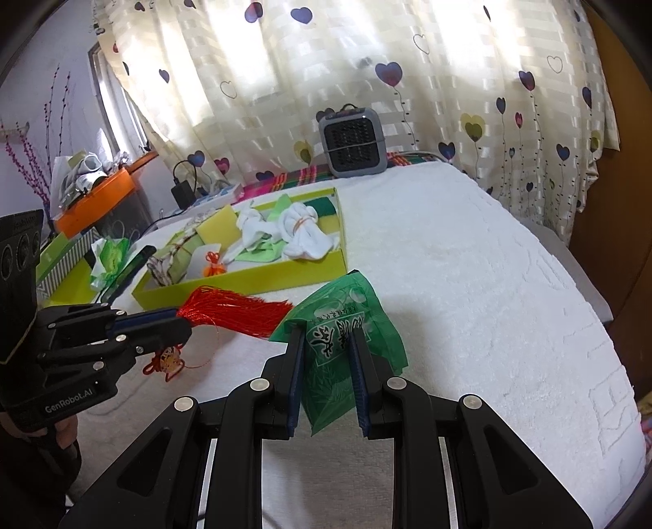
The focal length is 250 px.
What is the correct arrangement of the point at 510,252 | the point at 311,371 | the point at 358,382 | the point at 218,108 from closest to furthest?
the point at 358,382 < the point at 311,371 < the point at 510,252 < the point at 218,108

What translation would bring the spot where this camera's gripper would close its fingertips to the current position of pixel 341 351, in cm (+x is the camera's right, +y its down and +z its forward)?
(0.7, 0.1, -1.5)

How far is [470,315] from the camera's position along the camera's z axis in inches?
6.65

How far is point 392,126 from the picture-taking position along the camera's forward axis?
0.519m

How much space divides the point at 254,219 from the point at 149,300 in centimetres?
17.0

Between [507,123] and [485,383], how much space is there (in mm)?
684

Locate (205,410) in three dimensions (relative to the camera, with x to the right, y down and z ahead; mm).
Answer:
(-39, 46, 68)

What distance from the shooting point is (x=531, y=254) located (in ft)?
0.630

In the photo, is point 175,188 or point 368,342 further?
point 175,188

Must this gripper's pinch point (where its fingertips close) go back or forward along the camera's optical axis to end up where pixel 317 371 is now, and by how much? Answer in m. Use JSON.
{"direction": "back", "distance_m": 0.019}

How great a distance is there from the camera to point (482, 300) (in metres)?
0.175

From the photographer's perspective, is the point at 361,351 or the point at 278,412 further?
the point at 361,351

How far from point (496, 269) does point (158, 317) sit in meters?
0.277

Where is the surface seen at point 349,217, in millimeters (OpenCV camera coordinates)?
(34, -74, 324)

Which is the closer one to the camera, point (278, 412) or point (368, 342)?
point (278, 412)

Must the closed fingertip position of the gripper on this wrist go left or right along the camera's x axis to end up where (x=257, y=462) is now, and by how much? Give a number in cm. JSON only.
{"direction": "left", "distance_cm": 1.9}

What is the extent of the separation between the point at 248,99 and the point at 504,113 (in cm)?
64.4

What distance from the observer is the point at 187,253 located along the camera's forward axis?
31.2cm

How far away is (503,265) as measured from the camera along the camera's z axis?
195mm

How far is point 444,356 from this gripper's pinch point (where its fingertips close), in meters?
0.087

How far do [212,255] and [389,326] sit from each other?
215 millimetres

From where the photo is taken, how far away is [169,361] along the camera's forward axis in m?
0.149

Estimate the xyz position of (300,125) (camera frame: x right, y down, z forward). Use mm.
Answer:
(-55, -346, 517)

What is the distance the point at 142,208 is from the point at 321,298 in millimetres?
794

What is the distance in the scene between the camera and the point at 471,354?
14.6 centimetres

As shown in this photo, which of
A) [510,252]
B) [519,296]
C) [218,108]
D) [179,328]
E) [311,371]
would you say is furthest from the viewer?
[218,108]

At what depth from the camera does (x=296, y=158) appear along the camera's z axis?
0.580 m
